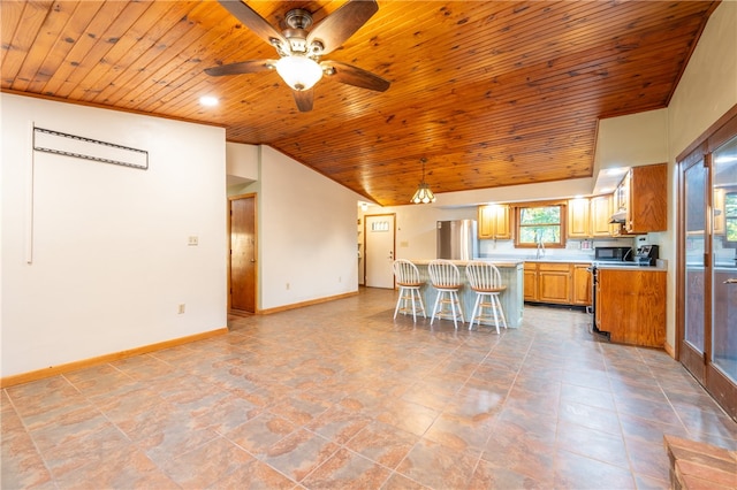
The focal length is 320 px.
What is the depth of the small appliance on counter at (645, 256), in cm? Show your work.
Edges: (635, 255), (658, 255)
True size ≈ 28.8 cm
Size in pixels = 658 - 635 = 23 px
Distance from the camera = focal length * true size / size in pixels = 320 * 28.8 / 23 = 400.7 cm
